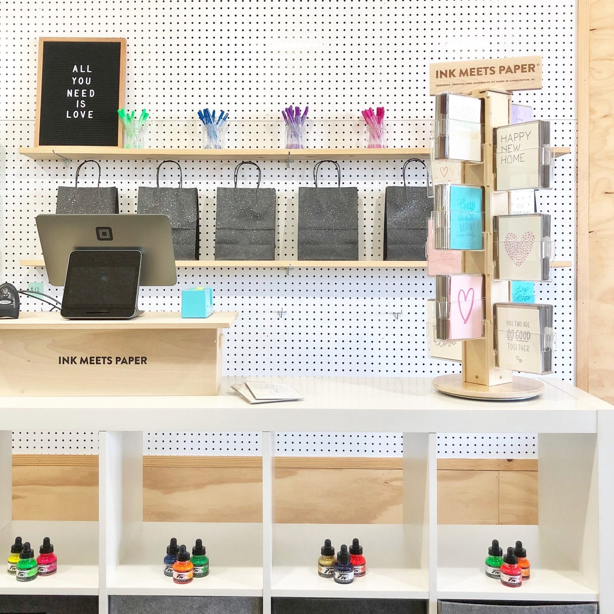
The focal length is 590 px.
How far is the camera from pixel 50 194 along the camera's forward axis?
2.58 m

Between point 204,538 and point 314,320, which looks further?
point 314,320

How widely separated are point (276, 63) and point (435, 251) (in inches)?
53.2

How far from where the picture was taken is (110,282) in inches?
63.4

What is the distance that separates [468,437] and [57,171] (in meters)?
2.15

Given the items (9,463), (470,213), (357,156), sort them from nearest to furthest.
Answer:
(470,213), (9,463), (357,156)

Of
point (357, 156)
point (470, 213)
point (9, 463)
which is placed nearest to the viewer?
point (470, 213)

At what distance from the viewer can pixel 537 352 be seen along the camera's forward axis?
4.65 ft

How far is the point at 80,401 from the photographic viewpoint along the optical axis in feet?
4.86

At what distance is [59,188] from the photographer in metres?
2.49

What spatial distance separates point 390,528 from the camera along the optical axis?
1.77 meters

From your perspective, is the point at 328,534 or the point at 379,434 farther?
the point at 379,434

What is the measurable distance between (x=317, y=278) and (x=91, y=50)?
139cm

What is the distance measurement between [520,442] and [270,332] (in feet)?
3.92

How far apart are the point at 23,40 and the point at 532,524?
3090 millimetres

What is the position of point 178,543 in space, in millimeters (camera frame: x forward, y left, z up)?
(1678, 367, -678)

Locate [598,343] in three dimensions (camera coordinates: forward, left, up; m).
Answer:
(2.54, -1.26, -0.16)

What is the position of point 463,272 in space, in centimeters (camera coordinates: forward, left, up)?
(159, -43, 10)

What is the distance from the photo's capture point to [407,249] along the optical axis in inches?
95.4

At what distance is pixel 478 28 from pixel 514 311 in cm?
164

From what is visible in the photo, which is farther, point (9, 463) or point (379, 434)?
point (379, 434)

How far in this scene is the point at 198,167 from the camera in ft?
8.46

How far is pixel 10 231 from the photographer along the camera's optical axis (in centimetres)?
258
